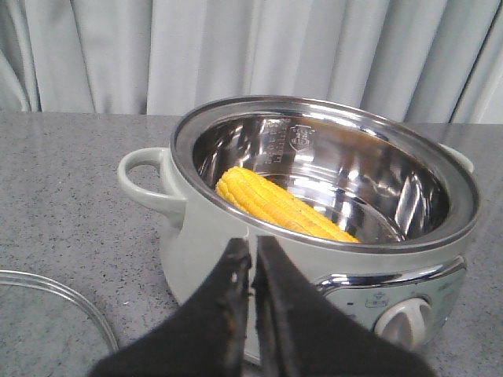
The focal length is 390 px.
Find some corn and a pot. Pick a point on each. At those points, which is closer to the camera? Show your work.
Corn: pixel (245, 188), depth: about 33.8 cm
Pot: pixel (391, 188), depth: about 37.6 cm
Compare the depths: 33.8 < 37.6
Closer to the camera: corn
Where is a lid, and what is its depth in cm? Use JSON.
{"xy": [55, 334], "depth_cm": 29.6}
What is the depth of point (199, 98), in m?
0.655
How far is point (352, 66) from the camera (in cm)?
70.1
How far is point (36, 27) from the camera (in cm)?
53.4
